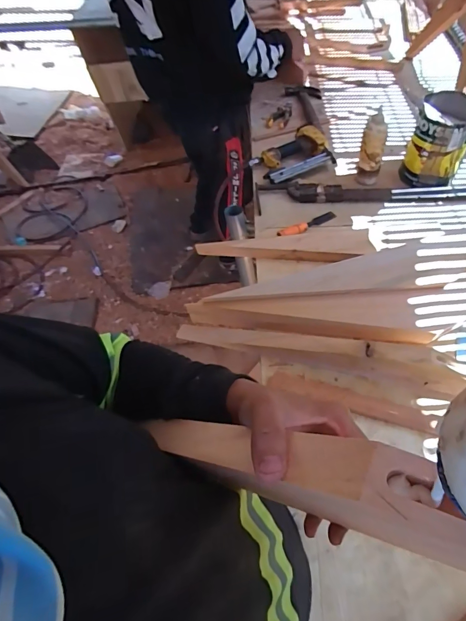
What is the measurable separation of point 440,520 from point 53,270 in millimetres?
2105

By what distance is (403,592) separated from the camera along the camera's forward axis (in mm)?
467

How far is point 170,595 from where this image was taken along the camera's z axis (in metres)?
0.224

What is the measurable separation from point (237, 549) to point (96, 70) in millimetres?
2504

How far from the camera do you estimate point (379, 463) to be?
175mm

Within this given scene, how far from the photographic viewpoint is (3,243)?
6.990 feet

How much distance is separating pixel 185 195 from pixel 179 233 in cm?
26.8

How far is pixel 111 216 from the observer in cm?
221.3

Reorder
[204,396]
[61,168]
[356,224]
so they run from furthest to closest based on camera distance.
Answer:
1. [61,168]
2. [356,224]
3. [204,396]

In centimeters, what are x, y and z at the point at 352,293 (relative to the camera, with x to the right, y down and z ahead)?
(25.1, -3.5, 70.0)

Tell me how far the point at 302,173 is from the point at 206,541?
3.115 ft

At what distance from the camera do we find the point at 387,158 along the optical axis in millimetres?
1072

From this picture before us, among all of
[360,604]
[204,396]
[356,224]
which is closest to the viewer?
[204,396]

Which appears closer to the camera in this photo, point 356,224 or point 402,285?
point 402,285

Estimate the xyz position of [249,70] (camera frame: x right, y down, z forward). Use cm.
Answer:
(6.3, -67.2, 105.1)

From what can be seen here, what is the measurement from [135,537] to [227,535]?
8.8 centimetres

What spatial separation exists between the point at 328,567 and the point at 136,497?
0.422 meters

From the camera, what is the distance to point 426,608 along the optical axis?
1.479 feet

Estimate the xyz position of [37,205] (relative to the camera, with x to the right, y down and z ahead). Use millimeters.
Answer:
(-1019, -565, 2277)

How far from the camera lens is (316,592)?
0.503 m

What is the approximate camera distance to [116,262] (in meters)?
2.035

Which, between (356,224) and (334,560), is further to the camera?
(356,224)

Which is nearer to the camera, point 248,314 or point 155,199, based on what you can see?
point 248,314
